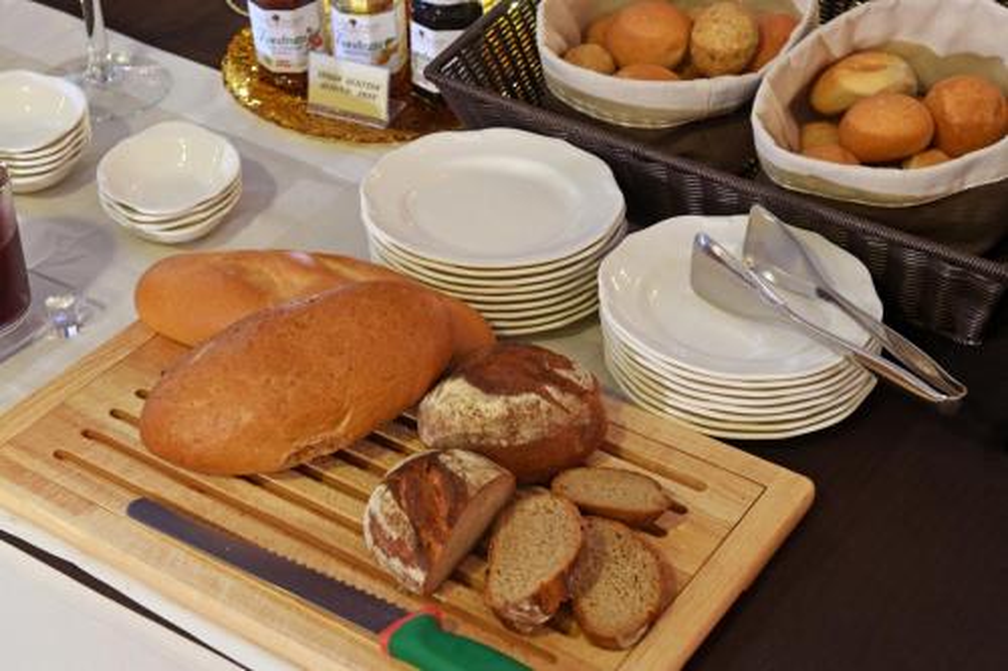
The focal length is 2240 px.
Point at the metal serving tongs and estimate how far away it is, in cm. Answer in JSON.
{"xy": [771, 307], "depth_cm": 156.8}
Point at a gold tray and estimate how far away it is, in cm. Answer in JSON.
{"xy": [315, 123], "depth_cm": 194.7}
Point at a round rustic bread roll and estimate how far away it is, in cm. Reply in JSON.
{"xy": [517, 410], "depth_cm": 146.6}
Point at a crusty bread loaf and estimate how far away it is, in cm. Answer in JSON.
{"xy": [263, 287], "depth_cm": 160.6}
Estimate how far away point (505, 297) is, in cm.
163.4
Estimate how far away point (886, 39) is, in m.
1.735
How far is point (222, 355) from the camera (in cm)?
148.9
